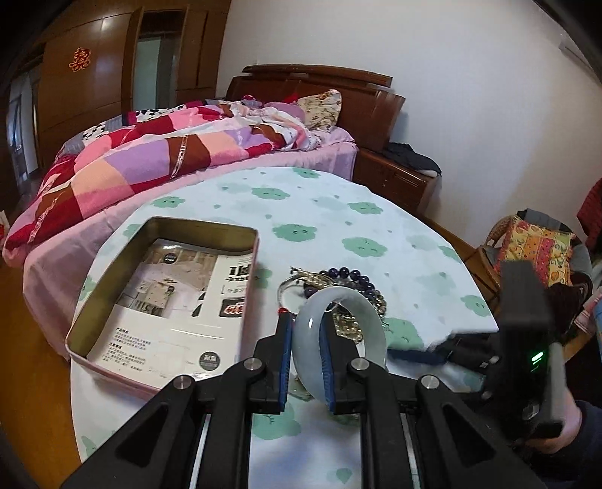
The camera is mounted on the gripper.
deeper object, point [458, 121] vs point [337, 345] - Point [458, 121]
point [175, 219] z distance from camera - 254 millimeters
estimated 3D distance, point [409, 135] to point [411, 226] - 1493 millimeters
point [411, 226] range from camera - 412 millimeters
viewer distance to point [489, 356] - 129 millimeters
